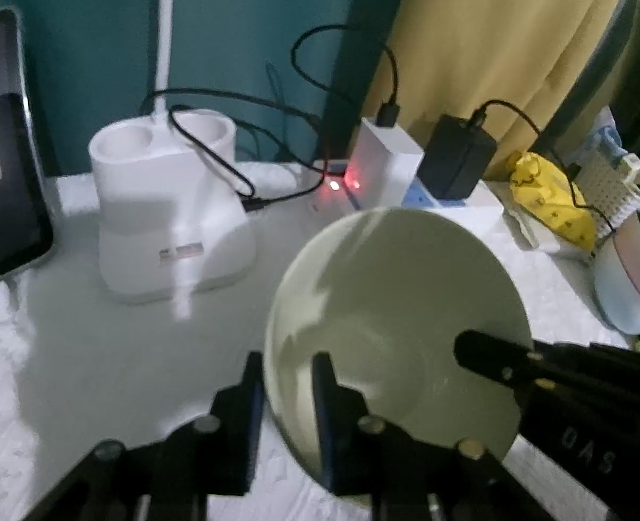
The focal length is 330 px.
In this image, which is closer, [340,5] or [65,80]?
[65,80]

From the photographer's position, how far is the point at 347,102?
10.24 inches

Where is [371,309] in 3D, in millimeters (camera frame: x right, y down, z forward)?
(28, 26, 171)

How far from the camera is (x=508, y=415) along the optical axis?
0.372 ft

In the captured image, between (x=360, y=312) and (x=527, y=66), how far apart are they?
0.274 meters

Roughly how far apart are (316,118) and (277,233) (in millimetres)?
109

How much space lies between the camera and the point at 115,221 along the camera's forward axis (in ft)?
0.578

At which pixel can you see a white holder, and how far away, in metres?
(173, 215), 0.187 metres

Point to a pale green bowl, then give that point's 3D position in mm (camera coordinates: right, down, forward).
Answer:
[396, 322], at (42, 33, 172)

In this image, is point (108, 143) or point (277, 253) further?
point (277, 253)

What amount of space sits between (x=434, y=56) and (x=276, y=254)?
193 millimetres

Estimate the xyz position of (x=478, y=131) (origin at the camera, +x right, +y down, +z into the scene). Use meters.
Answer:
(0.126, -0.102, 0.221)

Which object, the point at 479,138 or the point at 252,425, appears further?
the point at 479,138

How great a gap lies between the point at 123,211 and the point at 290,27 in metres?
0.170

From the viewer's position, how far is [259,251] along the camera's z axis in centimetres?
21.7

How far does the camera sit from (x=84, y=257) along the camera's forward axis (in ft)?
0.579

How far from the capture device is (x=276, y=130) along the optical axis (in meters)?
0.250

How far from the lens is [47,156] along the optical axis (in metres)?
0.180

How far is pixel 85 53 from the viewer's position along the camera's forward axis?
13.6cm
